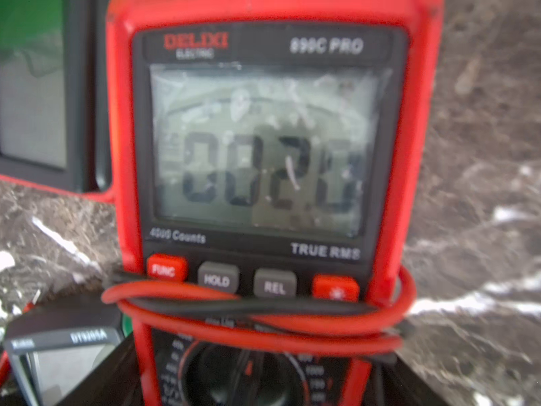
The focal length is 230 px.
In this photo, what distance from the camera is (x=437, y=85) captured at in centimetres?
9.7

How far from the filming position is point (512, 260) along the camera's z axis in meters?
0.110

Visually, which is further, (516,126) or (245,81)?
(516,126)

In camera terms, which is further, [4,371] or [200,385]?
[4,371]

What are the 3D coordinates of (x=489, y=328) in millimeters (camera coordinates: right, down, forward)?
(103, 56, 118)

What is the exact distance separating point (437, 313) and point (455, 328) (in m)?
0.011

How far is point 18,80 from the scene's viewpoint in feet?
0.243

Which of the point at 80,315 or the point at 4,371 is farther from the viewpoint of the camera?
the point at 4,371

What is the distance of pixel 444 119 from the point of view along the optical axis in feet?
0.327

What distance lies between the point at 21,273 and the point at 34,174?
10.2cm

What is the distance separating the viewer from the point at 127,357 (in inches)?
2.47

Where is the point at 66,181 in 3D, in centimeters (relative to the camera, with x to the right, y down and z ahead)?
(-7.7, -0.8, 7.9)

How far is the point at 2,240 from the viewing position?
128 millimetres

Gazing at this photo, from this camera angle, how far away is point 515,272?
0.111 metres

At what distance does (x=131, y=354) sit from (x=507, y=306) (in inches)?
6.24

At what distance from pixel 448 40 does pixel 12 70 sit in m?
0.162

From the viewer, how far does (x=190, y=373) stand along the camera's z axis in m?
0.066

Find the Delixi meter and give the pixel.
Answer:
[262,141]
